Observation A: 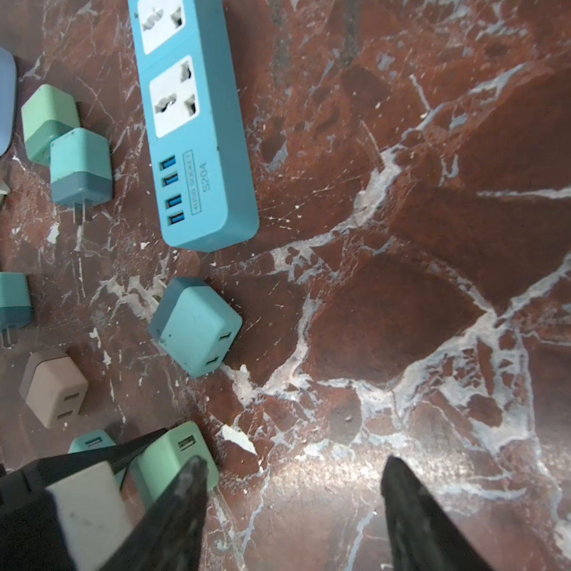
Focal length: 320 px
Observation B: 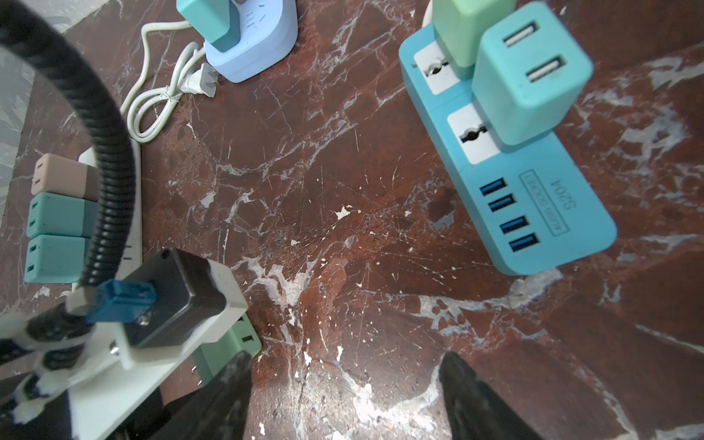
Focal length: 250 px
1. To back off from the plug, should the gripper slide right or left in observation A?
right
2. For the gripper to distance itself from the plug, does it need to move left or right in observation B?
left
